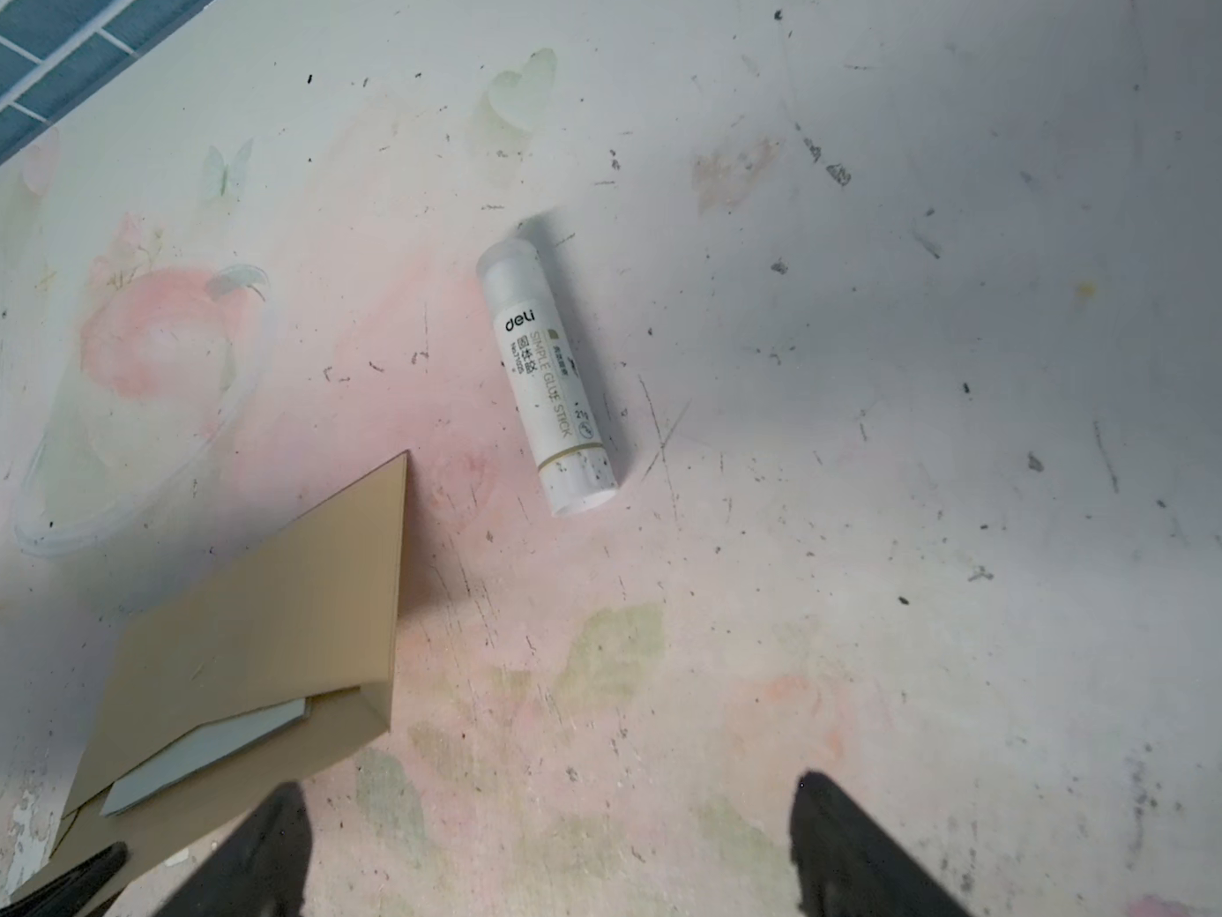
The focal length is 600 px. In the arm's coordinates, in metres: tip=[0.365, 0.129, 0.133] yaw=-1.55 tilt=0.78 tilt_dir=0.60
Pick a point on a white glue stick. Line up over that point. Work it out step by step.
White glue stick: at (566, 445)
Spot straight below the gripper: (706, 683)
Error right in the picture ≈ -0.037 m
Error up in the picture ≈ 0.074 m
Picture right, in the arm's axes = (cos(yaw), sin(yaw)) = (cos(-1.55), sin(-1.55)) = (0.021, -1.000)
Picture up, in the arm's axes = (-sin(yaw), cos(yaw)) = (1.000, 0.021)
Move = error right · picture right + error up · picture up = -0.037 · (0.021, -1.000) + 0.074 · (1.000, 0.021) = (0.073, 0.039) m
Goal = tip + move = (0.365, 0.129) + (0.073, 0.039) = (0.438, 0.168) m
Length of the move = √(0.073² + 0.039²) = 0.083 m
Lined up already (within 0.02 m)? 0.083 ≥ 0.02, so no
